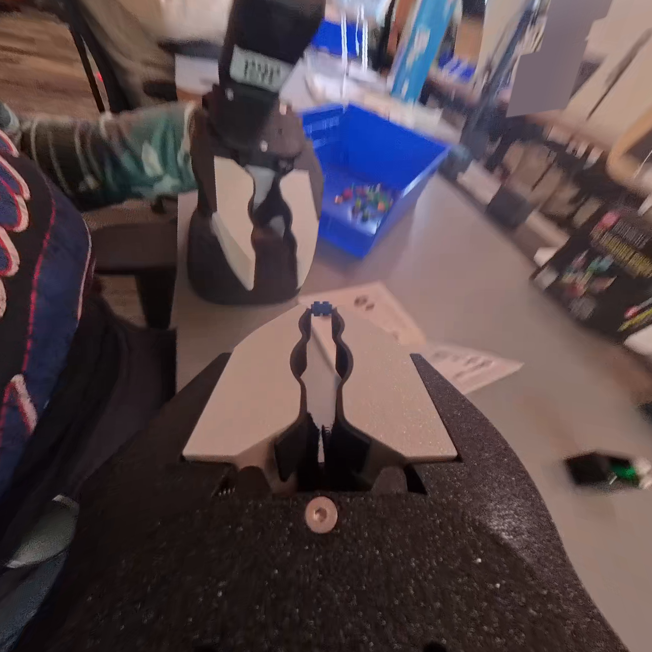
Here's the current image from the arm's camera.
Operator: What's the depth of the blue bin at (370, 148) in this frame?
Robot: about 53.7cm
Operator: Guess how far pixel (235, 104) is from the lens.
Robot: about 19.9cm
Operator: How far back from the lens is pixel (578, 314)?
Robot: about 39.7cm
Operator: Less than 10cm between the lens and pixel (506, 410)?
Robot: no
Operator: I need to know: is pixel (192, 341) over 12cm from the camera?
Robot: yes
